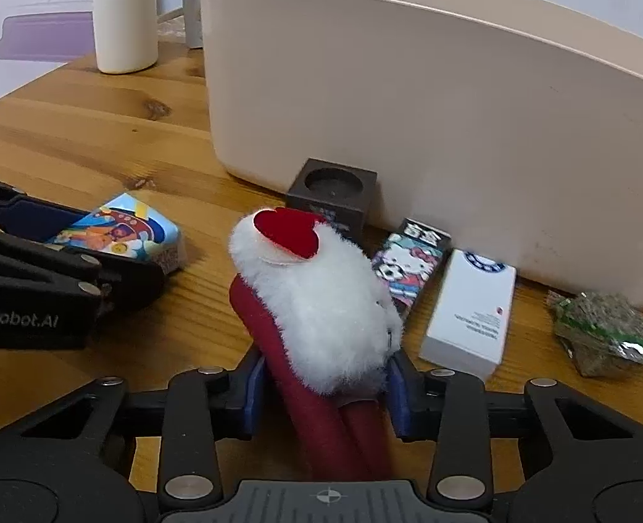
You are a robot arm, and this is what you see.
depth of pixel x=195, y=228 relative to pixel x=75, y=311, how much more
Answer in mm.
approx. 115 mm

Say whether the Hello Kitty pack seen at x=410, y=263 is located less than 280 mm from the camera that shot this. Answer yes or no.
yes

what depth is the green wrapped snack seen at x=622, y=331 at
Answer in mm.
approx. 152 mm

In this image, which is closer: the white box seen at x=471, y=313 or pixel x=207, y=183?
the white box seen at x=471, y=313

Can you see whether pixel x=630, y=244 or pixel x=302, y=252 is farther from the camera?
pixel x=630, y=244

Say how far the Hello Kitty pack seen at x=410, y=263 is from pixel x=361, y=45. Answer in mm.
approx. 89 mm

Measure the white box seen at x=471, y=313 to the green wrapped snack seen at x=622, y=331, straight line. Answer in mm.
approx. 64 mm

